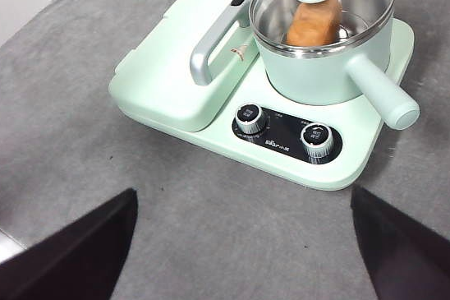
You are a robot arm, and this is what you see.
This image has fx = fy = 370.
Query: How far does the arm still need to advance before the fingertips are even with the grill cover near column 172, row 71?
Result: The grill cover near column 172, row 71 is 0.368 metres ahead.
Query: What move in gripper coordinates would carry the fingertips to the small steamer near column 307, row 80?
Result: The fingertips will meet the small steamer near column 307, row 80 after a gripper-frame move of 0.068 metres to the right, 0.041 metres down and 0.279 metres forward.
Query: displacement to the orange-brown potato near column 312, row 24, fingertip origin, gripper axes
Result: It's 0.073 metres to the right, 0.015 metres up and 0.301 metres forward.
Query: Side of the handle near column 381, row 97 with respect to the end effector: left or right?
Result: It's right for the handle near column 381, row 97.
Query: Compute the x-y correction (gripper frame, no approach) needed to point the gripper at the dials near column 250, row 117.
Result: The alignment correction needed for the dials near column 250, row 117 in gripper coordinates is 0.007 metres to the right and 0.089 metres down.
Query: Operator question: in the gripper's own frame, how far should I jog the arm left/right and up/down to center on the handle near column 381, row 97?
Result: The in-plane displacement from the gripper axis to the handle near column 381, row 97 amounts to 0.125 metres to the right and 0.039 metres down.
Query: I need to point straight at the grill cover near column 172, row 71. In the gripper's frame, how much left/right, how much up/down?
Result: The in-plane displacement from the gripper axis to the grill cover near column 172, row 71 amounts to 0.093 metres to the left and 0.055 metres down.
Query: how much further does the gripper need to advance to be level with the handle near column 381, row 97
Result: The handle near column 381, row 97: 0.215 metres.
